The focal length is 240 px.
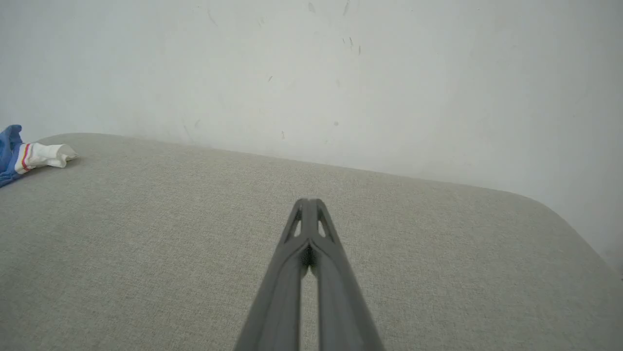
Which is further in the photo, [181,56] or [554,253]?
[181,56]

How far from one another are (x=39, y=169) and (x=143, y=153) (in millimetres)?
156

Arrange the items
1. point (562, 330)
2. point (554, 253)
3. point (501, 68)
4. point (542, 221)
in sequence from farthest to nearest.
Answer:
point (501, 68), point (542, 221), point (554, 253), point (562, 330)

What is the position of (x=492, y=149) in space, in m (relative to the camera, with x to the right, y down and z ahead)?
(0.408, -0.053, 0.524)

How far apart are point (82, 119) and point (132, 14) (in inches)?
15.51

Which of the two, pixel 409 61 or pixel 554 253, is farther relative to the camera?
pixel 409 61

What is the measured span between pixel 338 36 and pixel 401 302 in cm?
45.1

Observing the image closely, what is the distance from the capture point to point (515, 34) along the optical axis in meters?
0.402

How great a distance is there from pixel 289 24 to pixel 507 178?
1.952ft

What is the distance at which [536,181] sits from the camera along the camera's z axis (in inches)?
21.29

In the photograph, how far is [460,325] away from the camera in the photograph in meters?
0.222

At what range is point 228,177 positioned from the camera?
39.8cm

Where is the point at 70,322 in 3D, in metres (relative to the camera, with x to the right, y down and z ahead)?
(-0.212, 0.132, 0.203)

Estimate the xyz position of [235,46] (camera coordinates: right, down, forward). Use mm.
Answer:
(-154, -269, 504)

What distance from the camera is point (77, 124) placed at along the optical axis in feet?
2.339

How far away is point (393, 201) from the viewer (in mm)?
381

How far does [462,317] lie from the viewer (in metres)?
0.229

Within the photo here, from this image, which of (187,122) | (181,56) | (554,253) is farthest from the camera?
(187,122)

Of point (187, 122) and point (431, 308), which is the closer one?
point (431, 308)

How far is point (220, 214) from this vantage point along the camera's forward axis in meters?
0.318

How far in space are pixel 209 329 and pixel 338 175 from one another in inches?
11.79

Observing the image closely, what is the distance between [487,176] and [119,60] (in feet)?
3.036

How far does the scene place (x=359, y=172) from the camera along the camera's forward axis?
1.493 ft
